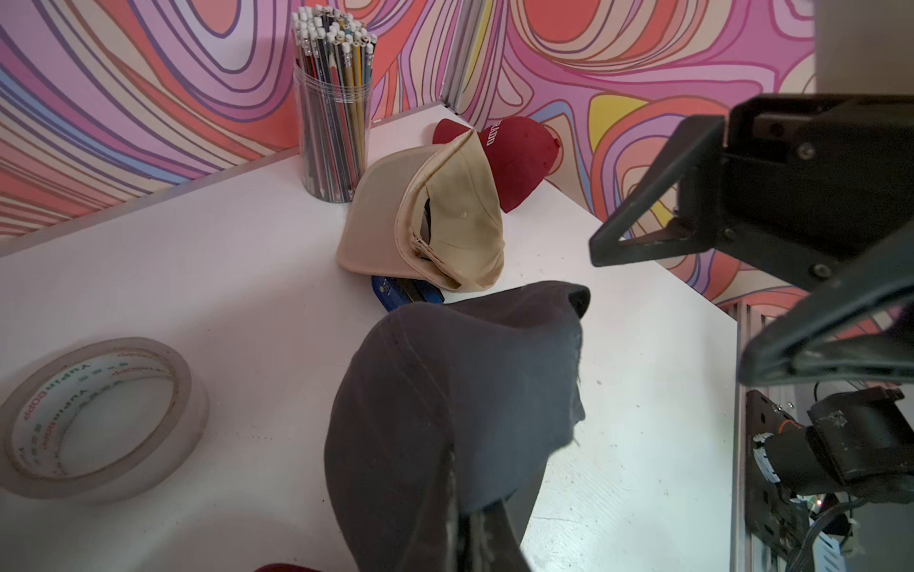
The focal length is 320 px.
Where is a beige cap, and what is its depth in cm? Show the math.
Pixel: (442, 175)
Endpoints: (356, 190), (500, 218)
Size in pixels = √((500 - 356)² + (218 - 190)²) = 147 px
Actual size ≈ 20.1 cm
Distance = focal length × actual size / size in pixels = 320 × 20.1 / 147 = 43.8 cm
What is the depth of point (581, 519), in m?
0.31
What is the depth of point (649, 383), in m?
0.42
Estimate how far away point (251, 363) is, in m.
0.30
